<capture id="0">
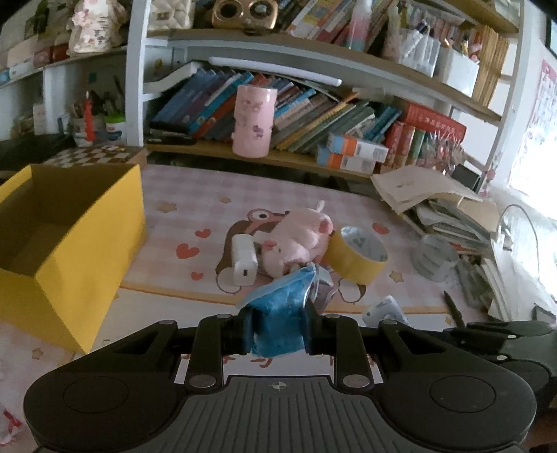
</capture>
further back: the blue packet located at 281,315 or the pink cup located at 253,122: the pink cup
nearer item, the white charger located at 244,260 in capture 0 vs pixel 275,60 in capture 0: the white charger located at 244,260 in capture 0
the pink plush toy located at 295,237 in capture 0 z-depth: 32.3 cm
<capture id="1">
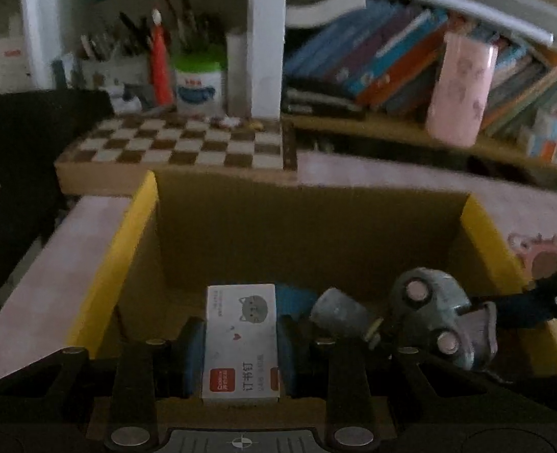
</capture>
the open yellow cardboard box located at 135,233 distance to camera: 21.1 cm
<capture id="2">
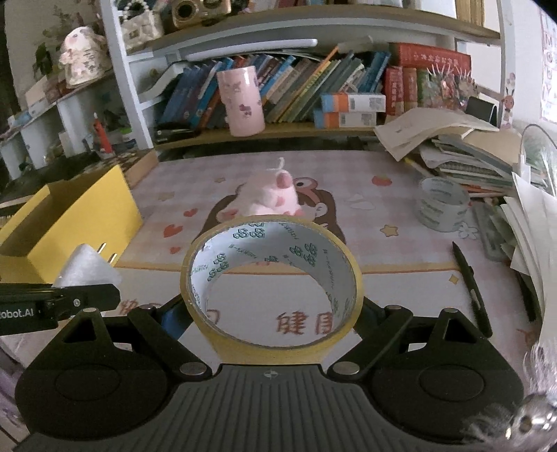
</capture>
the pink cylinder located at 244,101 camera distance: 52.0 cm
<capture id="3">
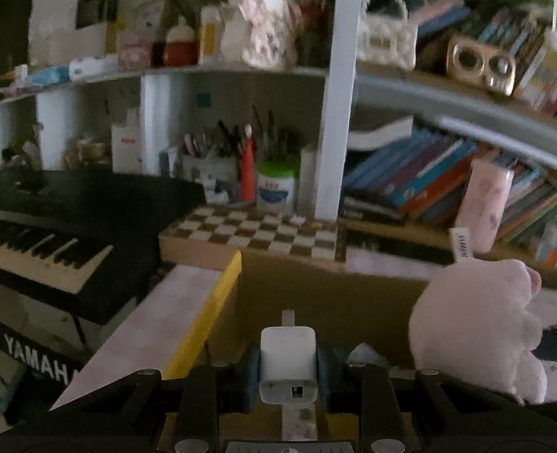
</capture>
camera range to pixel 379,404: 7.0 cm
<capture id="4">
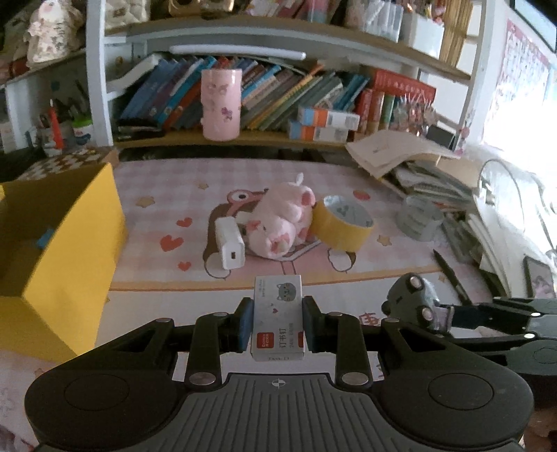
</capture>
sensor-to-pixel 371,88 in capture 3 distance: 73.0 cm
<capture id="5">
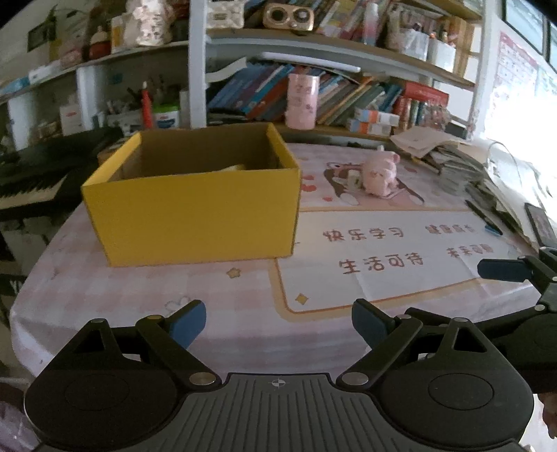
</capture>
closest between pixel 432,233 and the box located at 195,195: the box located at 195,195
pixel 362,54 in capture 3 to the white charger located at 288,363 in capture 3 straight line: 51.7 cm
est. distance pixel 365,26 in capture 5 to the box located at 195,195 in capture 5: 74.2 cm
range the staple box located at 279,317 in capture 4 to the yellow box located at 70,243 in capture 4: 20.3 cm
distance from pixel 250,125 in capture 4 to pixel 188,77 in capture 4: 20.0 cm
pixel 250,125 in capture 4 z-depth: 60.0 cm
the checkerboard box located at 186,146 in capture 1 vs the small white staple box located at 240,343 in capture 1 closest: the small white staple box
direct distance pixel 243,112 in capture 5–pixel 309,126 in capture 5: 20.2 cm
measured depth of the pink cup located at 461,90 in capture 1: 47.5 cm
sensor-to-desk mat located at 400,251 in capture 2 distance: 29.1 cm
